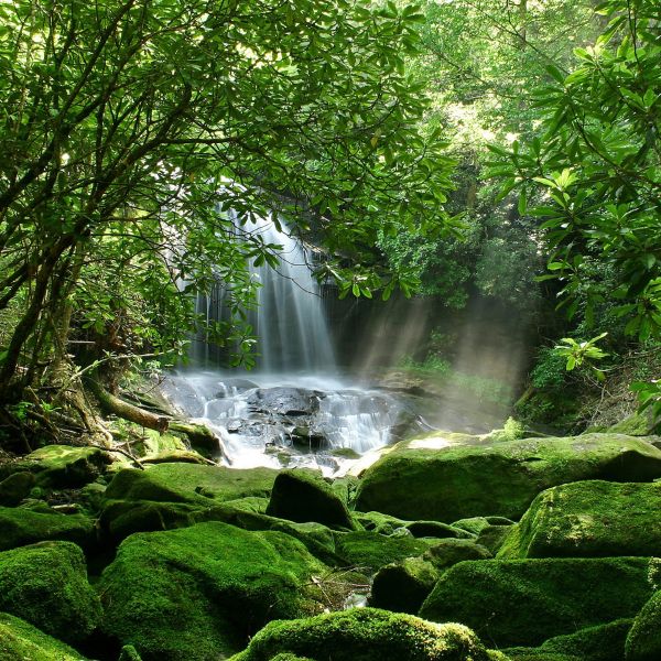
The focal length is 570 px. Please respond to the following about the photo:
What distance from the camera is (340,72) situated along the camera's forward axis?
136 inches

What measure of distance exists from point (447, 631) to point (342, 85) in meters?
3.06

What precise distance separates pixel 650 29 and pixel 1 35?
159 inches

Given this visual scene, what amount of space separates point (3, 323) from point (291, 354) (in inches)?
733

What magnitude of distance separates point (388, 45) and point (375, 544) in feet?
12.1

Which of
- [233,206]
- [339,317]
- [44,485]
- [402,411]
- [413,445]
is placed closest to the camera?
[233,206]

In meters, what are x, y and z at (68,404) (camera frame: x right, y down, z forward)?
(-3.70, 1.05, 8.04)

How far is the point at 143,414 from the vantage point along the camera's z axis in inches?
388

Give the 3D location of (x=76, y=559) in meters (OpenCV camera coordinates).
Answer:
(-1.41, 1.27, 3.15)

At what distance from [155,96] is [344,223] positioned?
1482mm

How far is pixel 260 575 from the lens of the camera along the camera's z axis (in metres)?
3.42

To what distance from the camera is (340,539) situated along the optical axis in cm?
478

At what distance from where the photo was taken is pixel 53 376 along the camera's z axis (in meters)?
7.43

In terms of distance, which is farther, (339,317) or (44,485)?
(339,317)

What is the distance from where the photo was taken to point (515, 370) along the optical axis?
69.3ft

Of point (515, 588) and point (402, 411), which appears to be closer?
point (515, 588)

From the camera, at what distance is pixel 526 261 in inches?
761

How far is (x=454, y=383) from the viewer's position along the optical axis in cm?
2062

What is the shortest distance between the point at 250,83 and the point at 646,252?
96.6 inches

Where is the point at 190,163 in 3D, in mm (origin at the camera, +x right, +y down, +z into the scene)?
(-925, -1099, 3748)

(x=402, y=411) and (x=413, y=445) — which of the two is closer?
(x=413, y=445)

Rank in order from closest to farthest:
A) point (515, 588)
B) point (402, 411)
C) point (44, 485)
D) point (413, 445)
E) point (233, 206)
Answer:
point (515, 588) → point (233, 206) → point (44, 485) → point (413, 445) → point (402, 411)

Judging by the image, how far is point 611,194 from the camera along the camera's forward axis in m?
2.68
